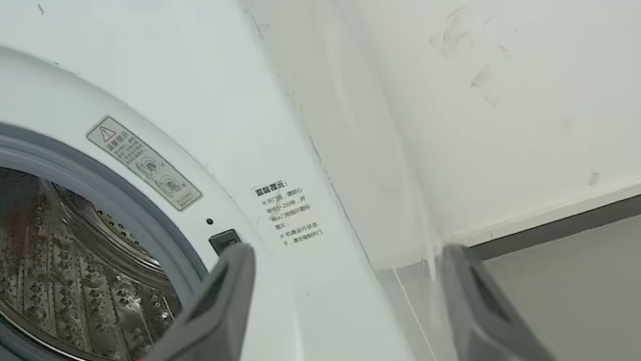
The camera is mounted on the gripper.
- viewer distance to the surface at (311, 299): 0.345 m
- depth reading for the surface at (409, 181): 0.735 m
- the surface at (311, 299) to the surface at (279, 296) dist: 0.036 m
